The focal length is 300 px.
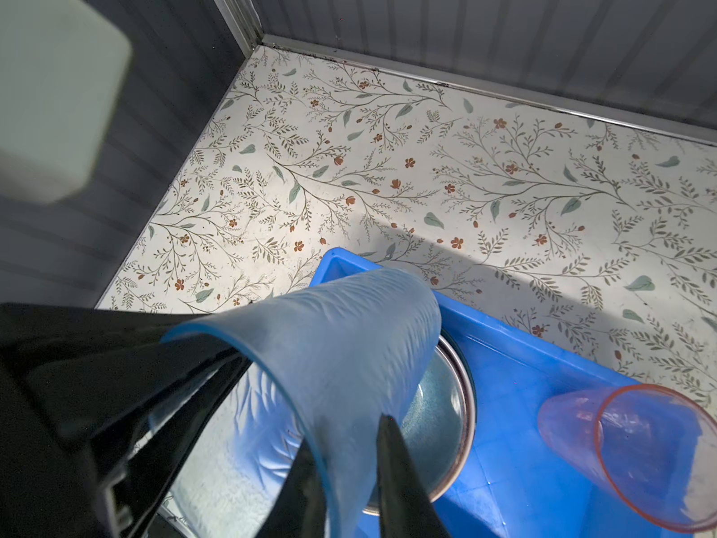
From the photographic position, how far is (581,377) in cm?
28.9

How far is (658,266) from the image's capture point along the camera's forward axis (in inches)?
14.67

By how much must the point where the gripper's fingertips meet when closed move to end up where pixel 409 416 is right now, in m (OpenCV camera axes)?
(0.053, 0.088, 0.209)

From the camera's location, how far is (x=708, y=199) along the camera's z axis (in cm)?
38.2

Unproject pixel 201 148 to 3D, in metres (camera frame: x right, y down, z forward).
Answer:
(-0.294, -0.212, 0.557)

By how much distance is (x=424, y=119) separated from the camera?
486 millimetres

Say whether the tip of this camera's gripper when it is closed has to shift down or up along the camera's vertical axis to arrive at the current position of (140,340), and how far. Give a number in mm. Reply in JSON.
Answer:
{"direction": "up", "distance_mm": 28}

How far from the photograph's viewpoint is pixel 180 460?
0.341 feet

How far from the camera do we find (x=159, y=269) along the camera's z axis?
0.503m

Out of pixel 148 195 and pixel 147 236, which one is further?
pixel 148 195

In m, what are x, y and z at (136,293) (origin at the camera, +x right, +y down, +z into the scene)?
(-0.372, 0.037, 0.499)

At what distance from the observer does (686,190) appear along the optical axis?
38.9 centimetres

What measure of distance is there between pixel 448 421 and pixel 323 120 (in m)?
0.471

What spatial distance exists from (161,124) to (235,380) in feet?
1.987

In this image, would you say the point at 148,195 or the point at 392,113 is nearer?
the point at 392,113

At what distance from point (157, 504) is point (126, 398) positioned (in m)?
0.050

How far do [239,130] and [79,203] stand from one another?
280 millimetres

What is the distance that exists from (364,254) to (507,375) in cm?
23.4

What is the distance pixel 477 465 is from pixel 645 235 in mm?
338

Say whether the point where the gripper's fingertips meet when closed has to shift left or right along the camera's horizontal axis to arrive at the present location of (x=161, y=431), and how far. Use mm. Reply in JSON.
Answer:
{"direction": "left", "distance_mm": 67}

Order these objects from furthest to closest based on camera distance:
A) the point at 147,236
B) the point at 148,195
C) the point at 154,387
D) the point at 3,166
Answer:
the point at 148,195
the point at 147,236
the point at 3,166
the point at 154,387

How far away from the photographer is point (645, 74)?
40.2 cm

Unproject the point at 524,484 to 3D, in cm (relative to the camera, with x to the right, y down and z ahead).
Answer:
(18.1, 22.0, 33.7)

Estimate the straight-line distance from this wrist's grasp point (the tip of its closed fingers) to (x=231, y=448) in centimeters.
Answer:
6.6

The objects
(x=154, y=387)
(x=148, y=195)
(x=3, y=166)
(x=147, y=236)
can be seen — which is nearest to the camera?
(x=154, y=387)

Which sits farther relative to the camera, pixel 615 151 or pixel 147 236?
pixel 147 236

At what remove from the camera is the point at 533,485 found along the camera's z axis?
0.335 m
